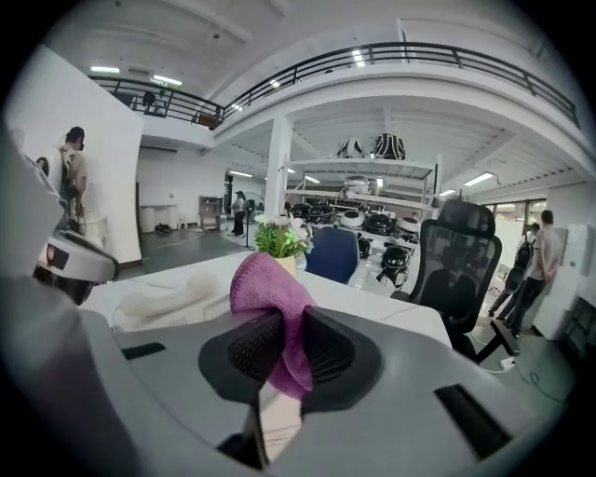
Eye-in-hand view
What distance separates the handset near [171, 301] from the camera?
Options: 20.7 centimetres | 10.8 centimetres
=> 20.7 centimetres
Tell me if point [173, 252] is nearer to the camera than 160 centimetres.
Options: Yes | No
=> No
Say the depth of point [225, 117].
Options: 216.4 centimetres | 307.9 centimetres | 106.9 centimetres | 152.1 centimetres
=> 307.9 centimetres
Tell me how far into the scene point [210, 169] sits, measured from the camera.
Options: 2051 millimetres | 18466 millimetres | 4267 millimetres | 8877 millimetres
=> 4267 millimetres
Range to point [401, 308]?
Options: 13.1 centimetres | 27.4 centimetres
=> 27.4 centimetres
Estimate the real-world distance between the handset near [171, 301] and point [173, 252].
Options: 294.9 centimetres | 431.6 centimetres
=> 294.9 centimetres
